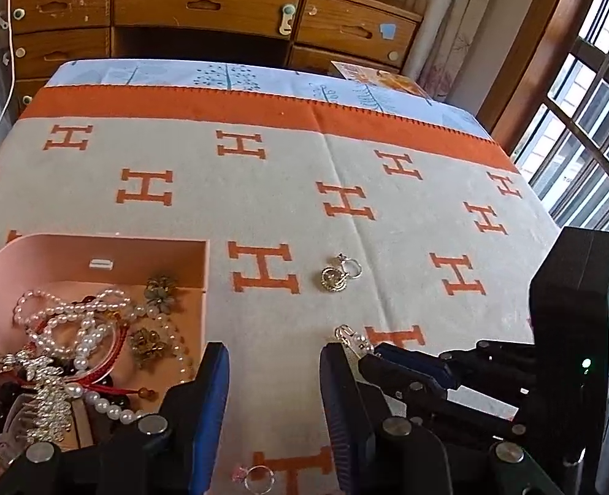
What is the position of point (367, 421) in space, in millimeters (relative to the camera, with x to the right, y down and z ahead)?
(15, 39, 79)

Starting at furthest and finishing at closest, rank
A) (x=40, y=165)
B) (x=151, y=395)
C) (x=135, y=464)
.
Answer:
(x=40, y=165)
(x=151, y=395)
(x=135, y=464)

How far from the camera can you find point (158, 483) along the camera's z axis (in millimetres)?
61

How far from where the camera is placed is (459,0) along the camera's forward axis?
822 millimetres

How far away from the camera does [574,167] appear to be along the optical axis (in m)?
0.720

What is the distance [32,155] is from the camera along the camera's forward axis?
0.279 m

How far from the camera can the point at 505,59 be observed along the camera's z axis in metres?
0.791

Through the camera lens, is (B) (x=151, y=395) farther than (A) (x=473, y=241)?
No

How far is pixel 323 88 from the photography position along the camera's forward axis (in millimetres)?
495

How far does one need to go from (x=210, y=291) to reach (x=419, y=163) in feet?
0.966

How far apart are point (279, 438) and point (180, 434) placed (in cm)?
13.3

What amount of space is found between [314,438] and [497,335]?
0.598 ft

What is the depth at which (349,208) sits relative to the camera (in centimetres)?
33.2

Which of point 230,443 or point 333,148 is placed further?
point 333,148

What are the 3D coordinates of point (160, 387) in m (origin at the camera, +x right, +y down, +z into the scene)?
(-0.079, 0.078, 0.189)

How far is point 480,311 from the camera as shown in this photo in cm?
29.3

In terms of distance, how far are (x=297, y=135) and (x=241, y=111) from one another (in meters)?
0.069

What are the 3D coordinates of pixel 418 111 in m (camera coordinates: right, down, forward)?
(0.174, -0.203, 0.526)

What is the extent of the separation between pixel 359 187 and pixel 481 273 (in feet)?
0.466

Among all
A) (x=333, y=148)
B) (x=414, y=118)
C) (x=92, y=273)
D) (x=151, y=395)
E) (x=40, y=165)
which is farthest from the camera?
(x=414, y=118)

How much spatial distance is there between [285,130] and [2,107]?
1.105 meters

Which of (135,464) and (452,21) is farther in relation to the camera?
(452,21)

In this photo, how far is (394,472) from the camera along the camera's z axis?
2.55 inches
